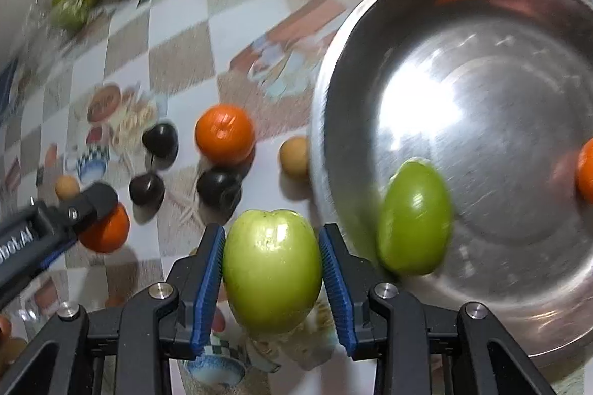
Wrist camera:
width of the tangerine near x=223, y=132	3.6 centimeters
estimated 3D distance, the green fruit near x=418, y=212 to the tangerine near x=223, y=132	11.3 centimeters
the green fruit near x=418, y=212 z distance from camera	12.3 centimeters
